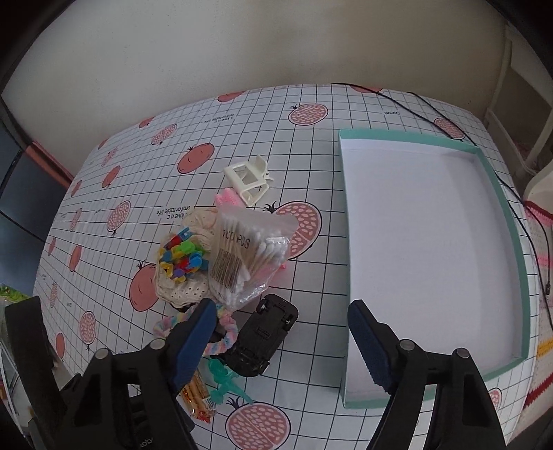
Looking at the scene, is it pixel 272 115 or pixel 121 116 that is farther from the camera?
pixel 121 116

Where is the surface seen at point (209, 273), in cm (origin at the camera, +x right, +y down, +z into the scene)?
(-6.0, 2.5, 17.3)

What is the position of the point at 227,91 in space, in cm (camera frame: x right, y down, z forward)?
(-14.2, -40.9, 44.9)

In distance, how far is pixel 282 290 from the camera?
0.202 meters

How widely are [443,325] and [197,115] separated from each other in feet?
1.807

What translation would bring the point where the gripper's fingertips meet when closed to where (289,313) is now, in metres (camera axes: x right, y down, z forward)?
(0.006, 0.020, 0.042)

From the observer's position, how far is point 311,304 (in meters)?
0.192

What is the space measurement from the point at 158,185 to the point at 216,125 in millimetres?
153

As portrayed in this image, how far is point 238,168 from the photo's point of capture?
24.3 cm

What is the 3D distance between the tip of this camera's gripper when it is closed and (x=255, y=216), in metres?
0.067

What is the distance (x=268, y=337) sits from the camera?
0.526 ft

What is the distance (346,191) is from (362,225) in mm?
40

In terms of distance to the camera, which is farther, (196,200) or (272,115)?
(272,115)

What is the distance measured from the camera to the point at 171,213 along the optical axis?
0.273m

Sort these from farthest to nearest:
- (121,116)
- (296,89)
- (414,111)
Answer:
(121,116) > (296,89) > (414,111)

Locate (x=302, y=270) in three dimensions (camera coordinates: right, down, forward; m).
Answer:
(0.021, 0.025, 0.206)

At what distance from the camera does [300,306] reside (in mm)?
193

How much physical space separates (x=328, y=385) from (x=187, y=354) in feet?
0.470

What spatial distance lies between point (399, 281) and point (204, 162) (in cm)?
31.1

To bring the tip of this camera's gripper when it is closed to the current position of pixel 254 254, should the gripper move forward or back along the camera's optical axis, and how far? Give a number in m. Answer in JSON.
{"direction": "forward", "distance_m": 0.019}

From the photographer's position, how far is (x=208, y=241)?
194 millimetres

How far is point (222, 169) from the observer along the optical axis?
28.5 cm

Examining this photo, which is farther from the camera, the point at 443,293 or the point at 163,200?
the point at 163,200

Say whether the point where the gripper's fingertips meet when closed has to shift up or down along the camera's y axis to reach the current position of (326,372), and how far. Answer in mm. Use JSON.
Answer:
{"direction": "down", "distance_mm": 78}

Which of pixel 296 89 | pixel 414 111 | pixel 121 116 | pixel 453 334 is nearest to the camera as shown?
pixel 453 334

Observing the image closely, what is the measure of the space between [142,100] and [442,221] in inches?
32.12

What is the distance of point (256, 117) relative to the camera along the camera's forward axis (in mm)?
323
